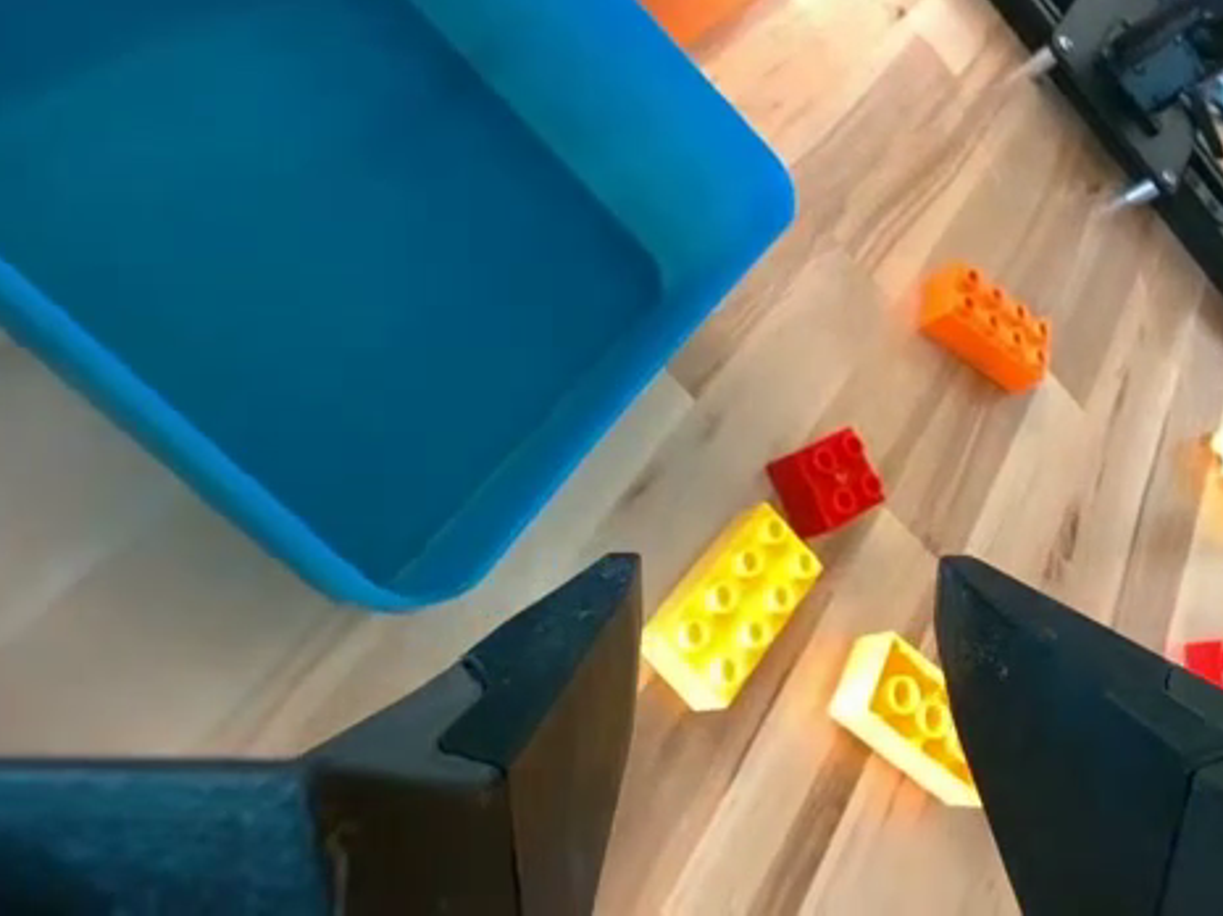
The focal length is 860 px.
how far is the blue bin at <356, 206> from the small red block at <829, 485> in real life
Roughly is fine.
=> Roughly 18 centimeters.
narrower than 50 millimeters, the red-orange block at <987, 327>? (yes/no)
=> yes
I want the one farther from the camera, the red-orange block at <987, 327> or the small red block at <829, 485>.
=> That's the red-orange block.
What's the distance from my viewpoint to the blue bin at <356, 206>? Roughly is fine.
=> 27 centimeters, roughly.
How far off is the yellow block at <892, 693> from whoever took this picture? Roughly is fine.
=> Roughly 30 centimeters from the viewpoint.
